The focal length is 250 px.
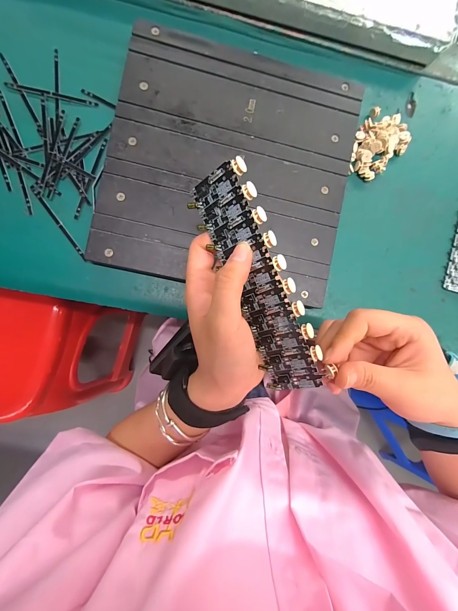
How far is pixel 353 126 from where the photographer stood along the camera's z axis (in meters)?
0.252

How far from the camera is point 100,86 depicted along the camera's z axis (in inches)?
9.54

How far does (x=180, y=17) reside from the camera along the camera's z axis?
0.799 ft

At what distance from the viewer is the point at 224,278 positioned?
15.2 centimetres

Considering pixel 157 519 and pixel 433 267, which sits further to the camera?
pixel 433 267

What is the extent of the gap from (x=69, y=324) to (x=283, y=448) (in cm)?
47.1

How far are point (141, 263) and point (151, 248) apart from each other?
0.017 meters

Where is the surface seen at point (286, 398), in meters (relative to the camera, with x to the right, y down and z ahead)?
(0.077, 0.125, 0.336)

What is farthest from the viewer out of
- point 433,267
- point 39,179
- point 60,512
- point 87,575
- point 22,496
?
point 433,267

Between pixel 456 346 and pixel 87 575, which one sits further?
pixel 456 346

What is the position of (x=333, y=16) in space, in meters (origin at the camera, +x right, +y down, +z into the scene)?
(0.100, -0.276, 0.239)

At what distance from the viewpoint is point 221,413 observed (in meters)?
0.200

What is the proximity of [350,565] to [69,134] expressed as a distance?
411 mm

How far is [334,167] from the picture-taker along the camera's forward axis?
0.817 ft

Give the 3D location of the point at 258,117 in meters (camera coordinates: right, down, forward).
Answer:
(0.028, -0.182, 0.242)

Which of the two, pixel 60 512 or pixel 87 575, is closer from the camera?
pixel 87 575

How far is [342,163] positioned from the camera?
9.87 inches

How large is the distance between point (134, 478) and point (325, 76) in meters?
0.419

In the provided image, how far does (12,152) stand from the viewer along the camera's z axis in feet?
0.766

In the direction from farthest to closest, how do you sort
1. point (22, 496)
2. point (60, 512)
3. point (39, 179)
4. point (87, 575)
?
point (39, 179), point (22, 496), point (60, 512), point (87, 575)

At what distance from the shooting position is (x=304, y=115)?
0.244 m

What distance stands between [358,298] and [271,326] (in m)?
0.143

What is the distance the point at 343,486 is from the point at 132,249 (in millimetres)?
280
